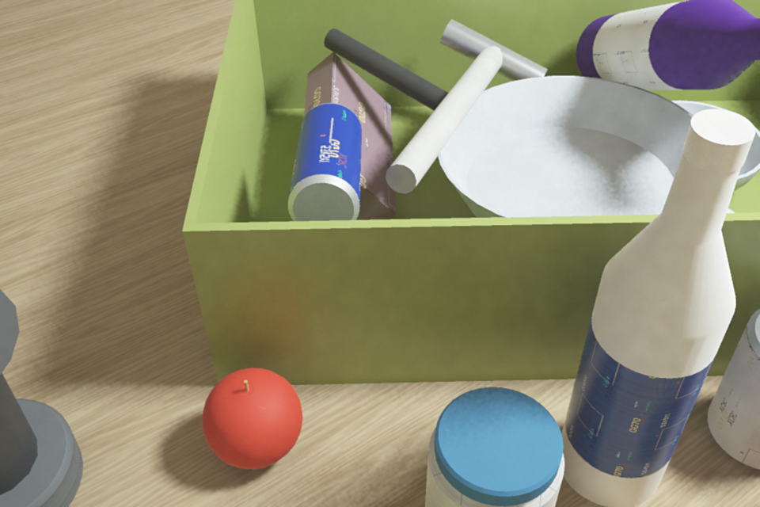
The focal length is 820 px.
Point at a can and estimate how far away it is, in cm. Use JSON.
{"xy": [327, 165], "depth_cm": 60.2}
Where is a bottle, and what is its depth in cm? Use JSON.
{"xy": [656, 325], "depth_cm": 45.5}
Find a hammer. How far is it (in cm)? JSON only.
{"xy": [457, 101], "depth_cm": 71.4}
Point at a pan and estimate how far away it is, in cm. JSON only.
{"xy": [549, 142], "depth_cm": 79.0}
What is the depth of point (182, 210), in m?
0.82
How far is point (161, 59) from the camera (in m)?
1.03
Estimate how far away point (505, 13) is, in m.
0.87
